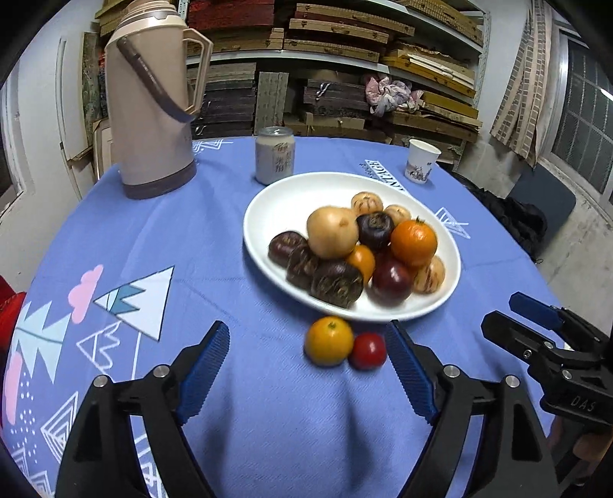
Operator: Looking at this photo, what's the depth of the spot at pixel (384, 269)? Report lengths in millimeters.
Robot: 202 mm
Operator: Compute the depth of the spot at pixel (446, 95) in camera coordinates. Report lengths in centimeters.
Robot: 108.0 cm
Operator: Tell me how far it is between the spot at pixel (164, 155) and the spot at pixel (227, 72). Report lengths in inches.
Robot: 40.9 in
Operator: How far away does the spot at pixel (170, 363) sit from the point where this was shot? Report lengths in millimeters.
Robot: 160 mm
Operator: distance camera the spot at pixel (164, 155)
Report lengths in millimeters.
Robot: 306 mm
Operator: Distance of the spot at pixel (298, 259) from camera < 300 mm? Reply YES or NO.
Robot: YES
